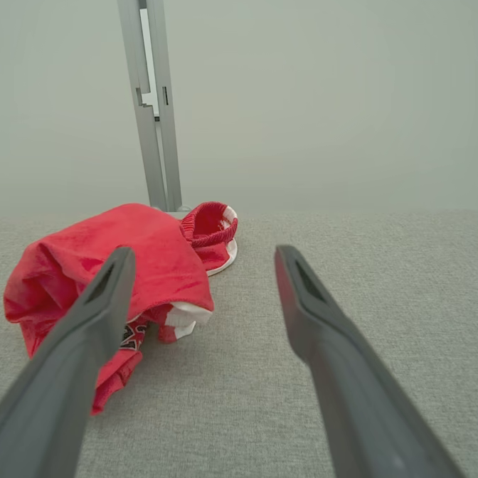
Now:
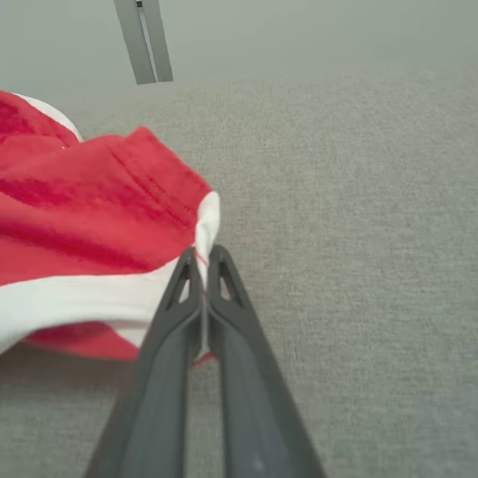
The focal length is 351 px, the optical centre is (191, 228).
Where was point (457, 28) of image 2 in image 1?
[419, 179]
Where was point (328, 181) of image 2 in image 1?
hidden
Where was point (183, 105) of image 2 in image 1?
hidden
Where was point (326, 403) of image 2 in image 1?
out of view
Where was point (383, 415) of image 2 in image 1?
out of view
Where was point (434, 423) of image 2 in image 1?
out of view
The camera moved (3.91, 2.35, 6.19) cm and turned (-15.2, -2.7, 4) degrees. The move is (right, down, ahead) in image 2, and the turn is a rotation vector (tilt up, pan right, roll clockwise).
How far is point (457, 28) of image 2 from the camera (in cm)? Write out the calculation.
Match in image 1: (419, 179)
Lens distortion: too large to triangulate
Depth ≈ 57.7 cm
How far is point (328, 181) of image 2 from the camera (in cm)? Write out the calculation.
Match in image 1: hidden, so can't triangulate
Depth ≈ 21.5 cm
